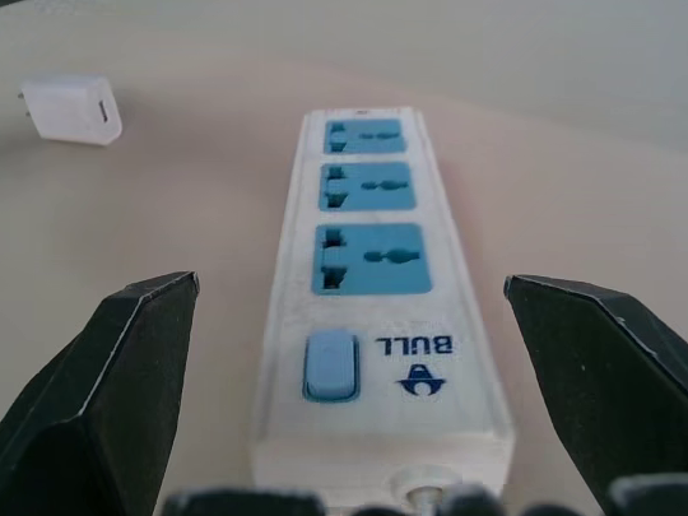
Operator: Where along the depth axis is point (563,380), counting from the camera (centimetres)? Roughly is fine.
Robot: 9cm.
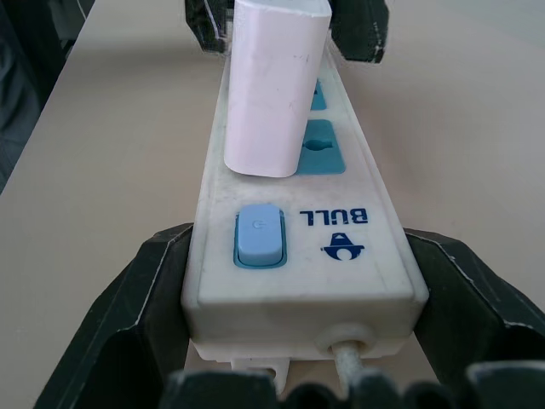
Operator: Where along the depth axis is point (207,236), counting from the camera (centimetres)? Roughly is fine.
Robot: 8cm.
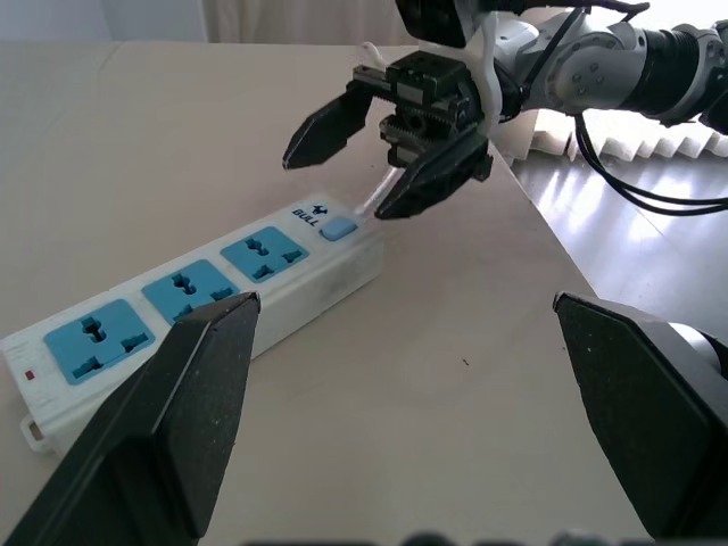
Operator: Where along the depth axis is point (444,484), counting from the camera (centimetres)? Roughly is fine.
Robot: 18cm.
